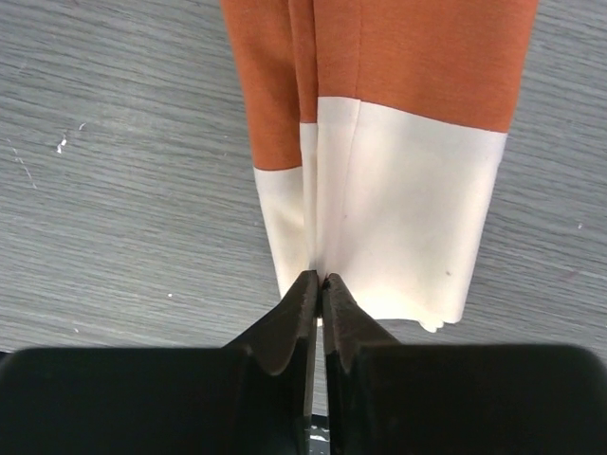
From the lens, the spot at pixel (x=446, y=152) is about 13.7 cm away.
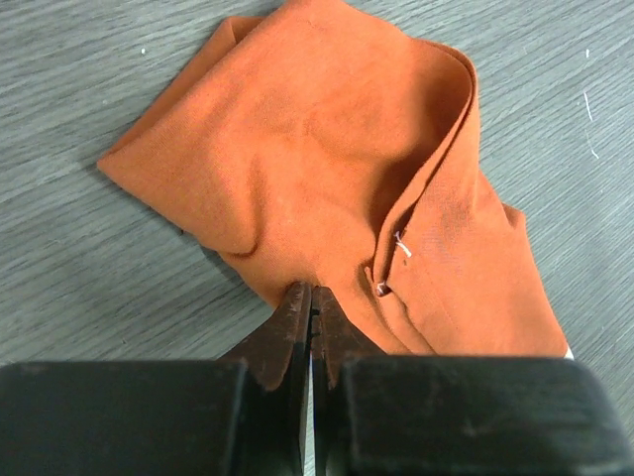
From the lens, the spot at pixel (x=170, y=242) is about 13.0 cm away.
